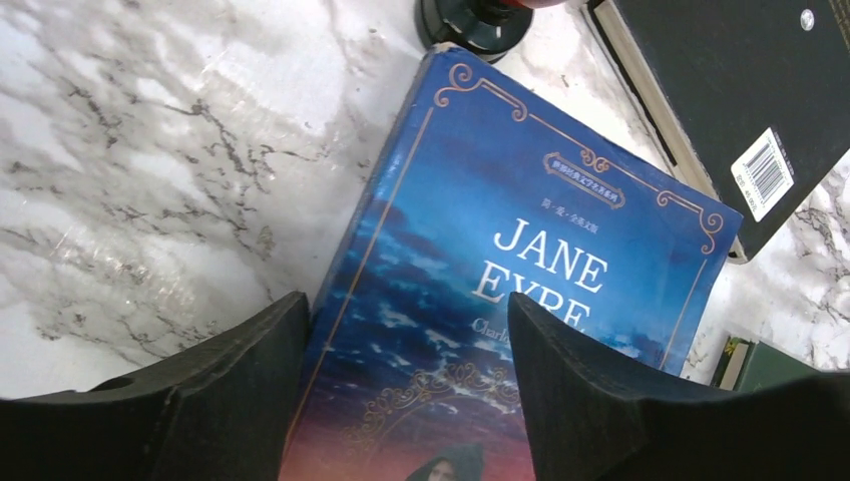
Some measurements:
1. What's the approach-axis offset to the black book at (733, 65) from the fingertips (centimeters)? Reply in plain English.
Only counting the approach direction, the black book at (733, 65) is forward of the fingertip plane by 10.8 cm.
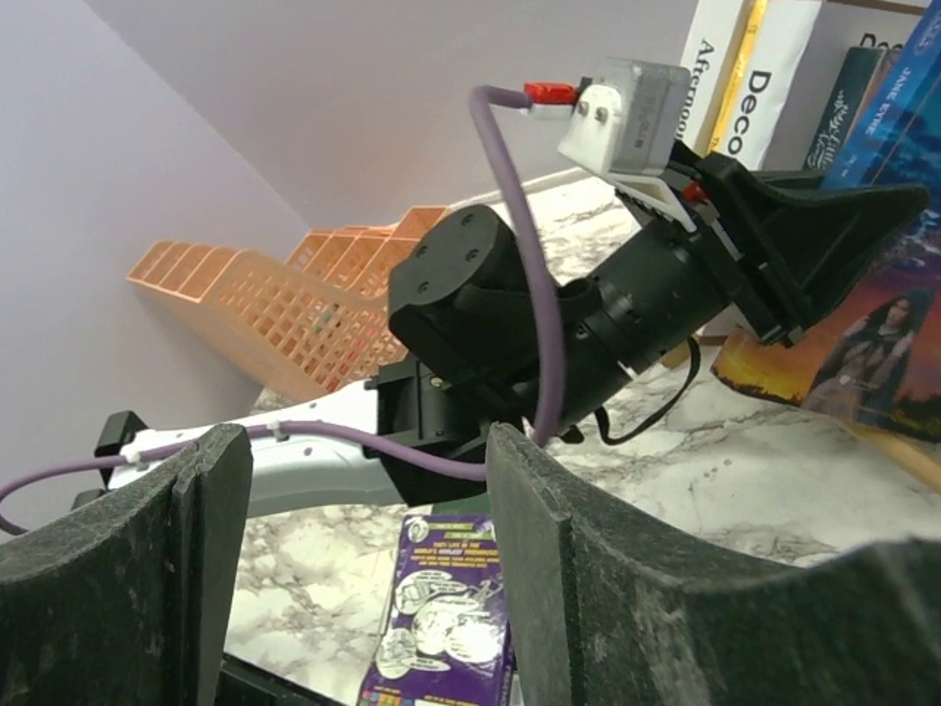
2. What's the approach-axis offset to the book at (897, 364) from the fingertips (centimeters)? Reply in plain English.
Only counting the approach direction, the book at (897, 364) is forward of the fingertip plane by 13.8 cm.
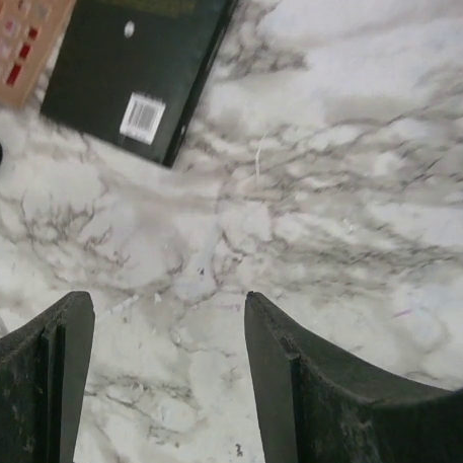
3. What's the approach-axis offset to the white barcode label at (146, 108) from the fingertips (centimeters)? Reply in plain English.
Only counting the approach direction, the white barcode label at (146, 108) is forward of the fingertip plane by 23.2 cm.
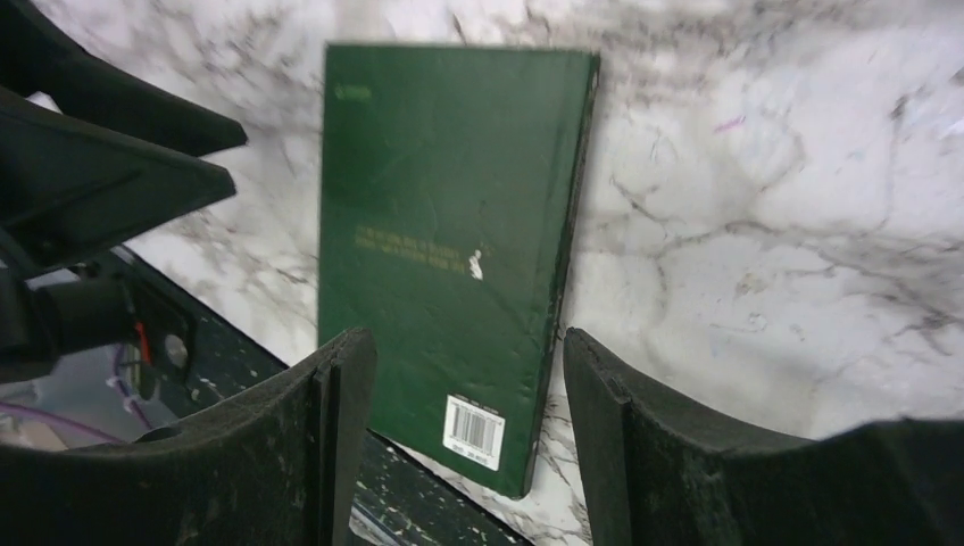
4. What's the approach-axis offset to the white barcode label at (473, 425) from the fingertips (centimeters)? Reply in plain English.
Only counting the approach direction, the white barcode label at (473, 425) is forward of the fingertip plane by 2.5 cm.
